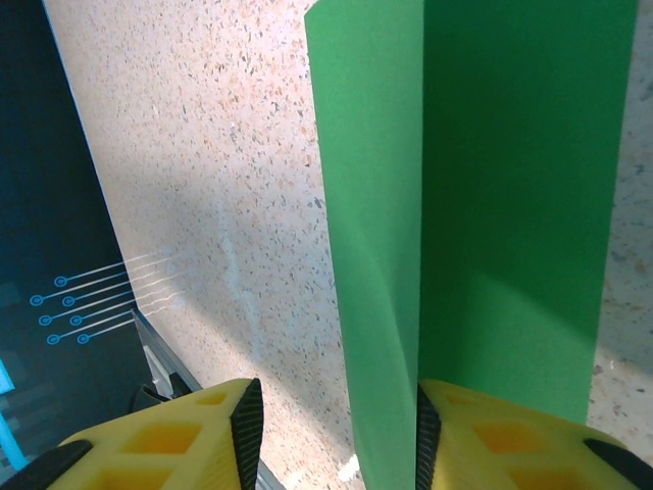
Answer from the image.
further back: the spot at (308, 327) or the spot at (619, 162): The spot at (308, 327)
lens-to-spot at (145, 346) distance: 725 mm
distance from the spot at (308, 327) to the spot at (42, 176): 587 mm
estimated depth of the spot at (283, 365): 250 mm
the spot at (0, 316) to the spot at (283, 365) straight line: 591 mm
